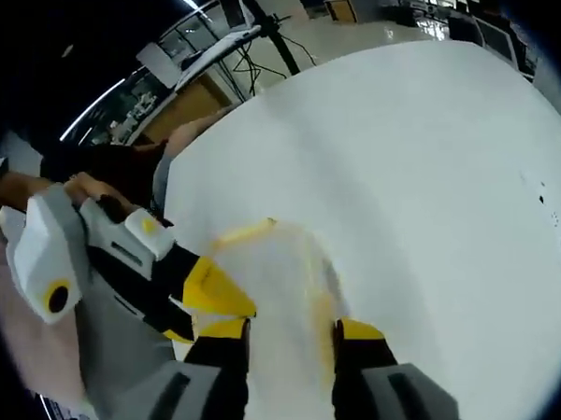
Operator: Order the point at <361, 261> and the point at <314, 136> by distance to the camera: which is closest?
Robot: The point at <361, 261>
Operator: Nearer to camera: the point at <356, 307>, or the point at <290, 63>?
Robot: The point at <356, 307>
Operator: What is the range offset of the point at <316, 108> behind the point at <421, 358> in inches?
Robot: Approximately 7.8 inches
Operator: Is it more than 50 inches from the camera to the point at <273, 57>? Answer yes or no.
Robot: Yes
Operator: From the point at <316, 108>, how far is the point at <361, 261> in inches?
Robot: Approximately 10.1 inches
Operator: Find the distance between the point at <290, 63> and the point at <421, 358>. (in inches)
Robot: Approximately 32.1 inches
